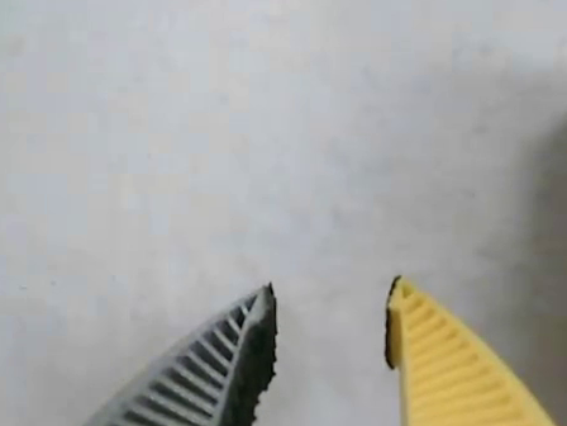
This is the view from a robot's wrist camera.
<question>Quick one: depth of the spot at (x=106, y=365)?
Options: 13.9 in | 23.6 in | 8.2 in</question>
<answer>8.2 in</answer>
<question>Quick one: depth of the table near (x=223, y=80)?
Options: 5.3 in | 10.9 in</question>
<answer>10.9 in</answer>
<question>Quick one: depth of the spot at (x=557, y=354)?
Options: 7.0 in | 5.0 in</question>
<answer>7.0 in</answer>
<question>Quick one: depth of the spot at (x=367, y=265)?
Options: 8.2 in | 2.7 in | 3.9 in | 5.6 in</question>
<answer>8.2 in</answer>
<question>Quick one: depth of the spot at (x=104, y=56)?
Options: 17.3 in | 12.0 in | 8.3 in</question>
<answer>12.0 in</answer>
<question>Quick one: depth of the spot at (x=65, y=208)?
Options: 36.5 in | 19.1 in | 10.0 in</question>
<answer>10.0 in</answer>
